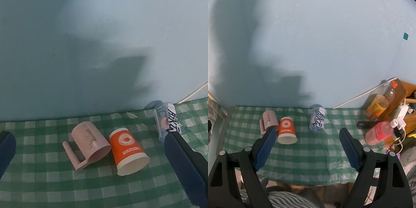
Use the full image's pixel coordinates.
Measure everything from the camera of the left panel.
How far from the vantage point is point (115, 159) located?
427mm

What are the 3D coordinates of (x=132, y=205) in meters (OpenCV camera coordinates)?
(0.075, 0.257, 0.396)

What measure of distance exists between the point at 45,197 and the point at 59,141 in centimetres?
17.3

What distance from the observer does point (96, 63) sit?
41.0 centimetres

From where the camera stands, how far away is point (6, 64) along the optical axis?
0.366m

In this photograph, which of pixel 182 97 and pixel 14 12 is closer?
pixel 14 12

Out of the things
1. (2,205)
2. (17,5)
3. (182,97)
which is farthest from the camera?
(182,97)

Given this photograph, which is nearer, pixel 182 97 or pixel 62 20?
pixel 62 20

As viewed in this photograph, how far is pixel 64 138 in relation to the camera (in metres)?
0.510

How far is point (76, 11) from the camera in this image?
0.991 ft

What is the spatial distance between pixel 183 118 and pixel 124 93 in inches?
9.06

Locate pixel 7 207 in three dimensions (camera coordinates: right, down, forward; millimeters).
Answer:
(-241, 285, 362)

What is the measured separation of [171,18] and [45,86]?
1.145ft

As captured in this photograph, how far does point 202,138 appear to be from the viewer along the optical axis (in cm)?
50.9

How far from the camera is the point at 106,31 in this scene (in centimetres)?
34.7

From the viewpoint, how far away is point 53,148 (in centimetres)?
48.7

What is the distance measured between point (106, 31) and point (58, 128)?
0.323m

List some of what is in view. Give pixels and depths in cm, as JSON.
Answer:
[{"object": "orange paper cup", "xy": [127, 151], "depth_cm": 41.2}, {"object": "pink handled mug", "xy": [88, 142], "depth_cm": 43.3}, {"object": "green checked cloth", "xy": [78, 201], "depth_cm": 40.0}]
